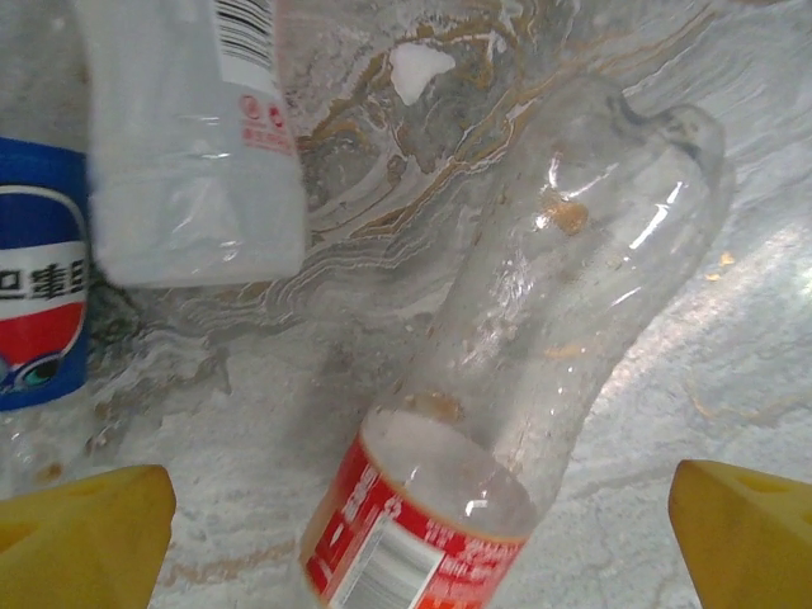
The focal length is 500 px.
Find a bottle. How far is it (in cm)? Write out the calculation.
Pixel: (604, 212)
Opposite edges: (434, 321), (588, 409)
Apparent size = sqrt((588 - 434)**2 + (409 - 321)**2) = 177 px
Real size ~ 6.7 cm
Depth = focal length * real size / apparent size = 500 * 6.7 / 177 = 18.9 cm
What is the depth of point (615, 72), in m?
0.17
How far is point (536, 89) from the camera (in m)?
0.17
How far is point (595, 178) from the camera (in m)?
0.17
